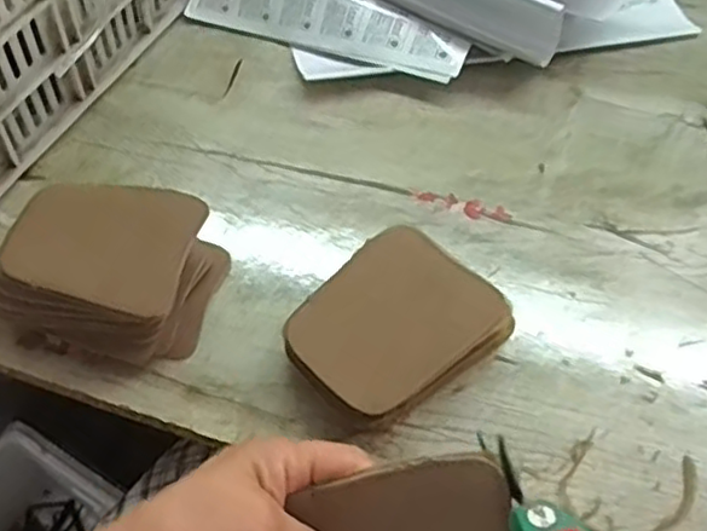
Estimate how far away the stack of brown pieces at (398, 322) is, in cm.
46.3
